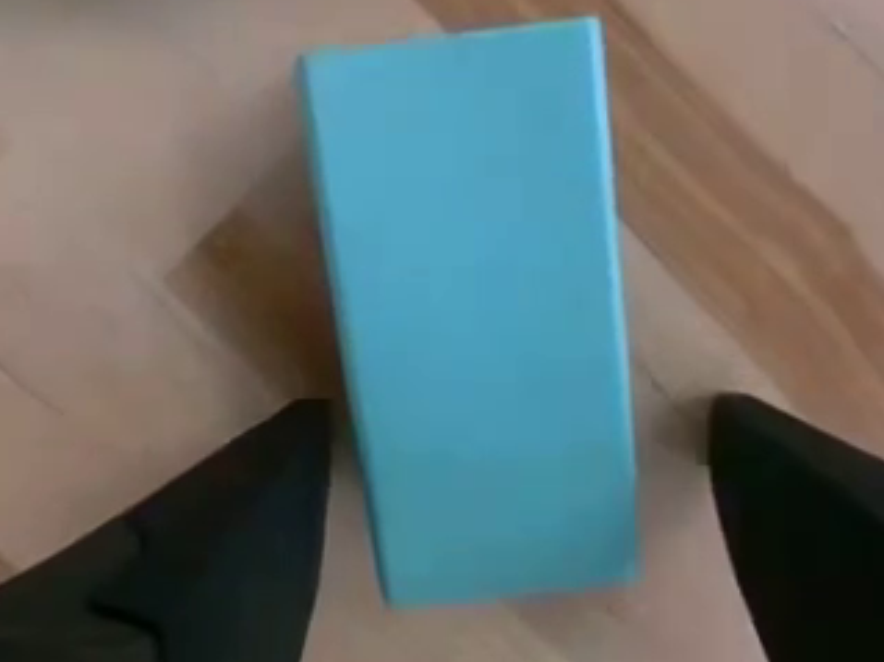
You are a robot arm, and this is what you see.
The longest visible dimension of the blue block is 6.0 centimetres.
The blue block has a width of 3.0 centimetres.
